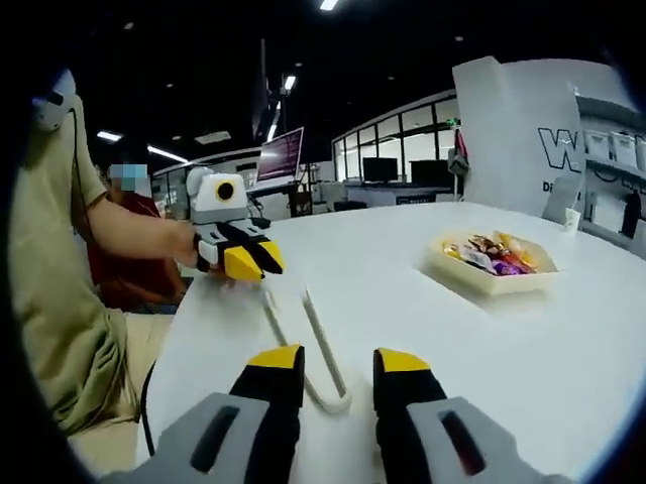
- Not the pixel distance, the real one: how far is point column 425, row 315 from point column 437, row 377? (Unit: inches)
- 3.0 in
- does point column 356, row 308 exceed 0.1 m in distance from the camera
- yes
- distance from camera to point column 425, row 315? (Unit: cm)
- 18.7 cm
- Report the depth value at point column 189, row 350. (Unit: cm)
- 14.9 cm
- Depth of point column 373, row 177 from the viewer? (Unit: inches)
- 112.8 in
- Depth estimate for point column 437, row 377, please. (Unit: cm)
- 11.7 cm
